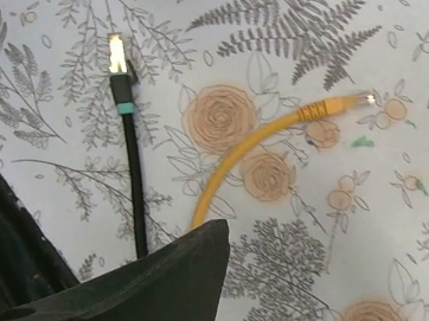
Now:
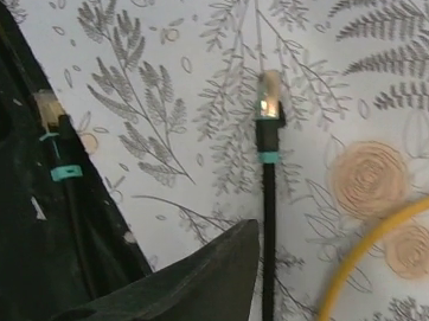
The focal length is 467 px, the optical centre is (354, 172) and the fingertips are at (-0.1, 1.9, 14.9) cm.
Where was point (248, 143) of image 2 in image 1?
[109, 101]
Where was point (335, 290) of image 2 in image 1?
[201, 219]
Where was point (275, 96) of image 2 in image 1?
[122, 54]
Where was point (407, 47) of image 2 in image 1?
[240, 0]
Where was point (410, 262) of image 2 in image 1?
[267, 186]
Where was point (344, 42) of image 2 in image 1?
[184, 2]
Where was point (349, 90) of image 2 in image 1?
[193, 44]
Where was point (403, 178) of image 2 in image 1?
[251, 113]
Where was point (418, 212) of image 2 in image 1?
[265, 139]
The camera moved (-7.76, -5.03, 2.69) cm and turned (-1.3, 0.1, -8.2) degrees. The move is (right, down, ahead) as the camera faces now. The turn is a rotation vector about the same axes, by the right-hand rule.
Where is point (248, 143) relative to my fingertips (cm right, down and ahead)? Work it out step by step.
In image 1: (109, 101)
Lens distortion: small
Corrected for the turn = (109, 101) rotated by (1.3, -0.1, 8.2) degrees = (120, 56)
Shift in x = 120 − 248 = -128 px
Pixels from centre = 120 − 354 = -234 px
Depth = (focal length × move right − pixels from centre × move ahead) / shift = (467 × (-7.76) − (-234) × 2.69) / (-128) = (-3623.92 − (-629.46)) / (-128) = -2994.46 / (-128) = 23.4 cm
Right of the camera = (x − centre x) × depth / focal length = (248 − 354) × 23.4 / 467 = -5.3 cm
Down from the camera = (y − centre y) × depth / focal length = (143 − 172) × 23.4 / 467 = -1.5 cm
From the fingertips = (right, down, depth) − fingertips = (-5.3, -1.5, 23.4) − (-0.1, 1.9, 14.9) = (-5.2, -3.4, 8.5) cm
Between the fingers? no
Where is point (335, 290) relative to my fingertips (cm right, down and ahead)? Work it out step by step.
In image 1: (201, 219)
Lens distortion: small
Corrected for the turn = (201, 219) rotated by (1.3, -0.1, 8.2) degrees = (196, 186)
Shift in x = 196 − 335 = -139 px
Pixels from centre = 196 − 354 = -158 px
Depth = (focal length × move right − pixels from centre × move ahead) / shift = (467 × (-7.76) − (-158) × 2.69) / (-139) = (-3623.92 − (-425.02)) / (-139) = -3198.9 / (-139) = 23.0 cm
Right of the camera = (x − centre x) × depth / focal length = (335 − 354) × 23.0 / 467 = -0.9 cm
Down from the camera = (y − centre y) × depth / focal length = (290 − 172) × 23.0 / 467 = 5.8 cm
From the fingertips = (right, down, depth) − fingertips = (-0.9, 5.8, 23.0) − (-0.1, 1.9, 14.9) = (-0.8, 3.9, 8.1) cm
Between the fingers? no
